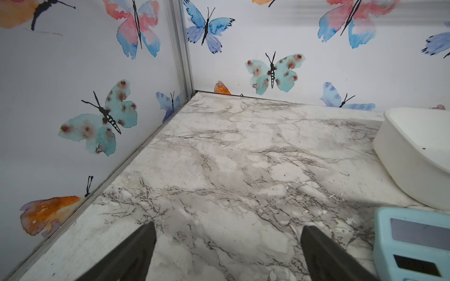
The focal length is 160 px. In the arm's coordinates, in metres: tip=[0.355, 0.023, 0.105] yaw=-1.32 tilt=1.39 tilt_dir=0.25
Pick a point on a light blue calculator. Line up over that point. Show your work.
Light blue calculator: pixel (411, 249)
Where the gripper would land: below the picture
Error right in the picture ~ 0.177 m
Error up in the picture ~ 0.017 m
Picture right, in the arm's axes = (cos(yaw), sin(yaw)) = (cos(-1.32), sin(-1.32)) = (0.248, -0.969)
Picture up, in the arm's axes = (-sin(yaw), cos(yaw)) = (0.969, 0.248)
Move = error right * picture right + error up * picture up = 0.177 * (0.248, -0.969) + 0.017 * (0.969, 0.248) = (0.060, -0.167) m
Target = tip + move = (0.355, 0.023) + (0.060, -0.167) = (0.415, -0.144) m
Length of the move = sqrt(0.060**2 + (-0.167)**2) = 0.177 m
Lined up before the move (within 0.02 m)? 0.177 >= 0.02, so no
